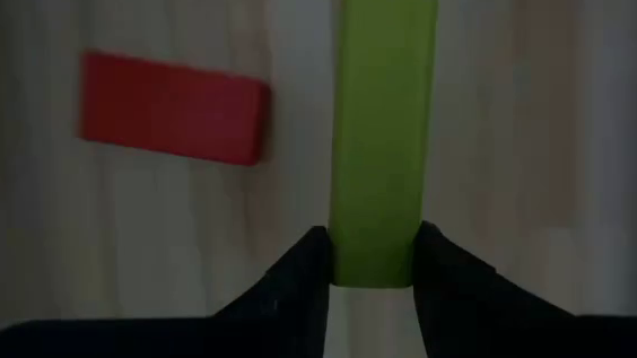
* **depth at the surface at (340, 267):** 9 centimeters
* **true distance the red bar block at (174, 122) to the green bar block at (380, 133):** 7 centimeters
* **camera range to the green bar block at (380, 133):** 9 centimeters
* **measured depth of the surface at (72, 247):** 14 centimeters
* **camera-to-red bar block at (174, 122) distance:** 12 centimeters
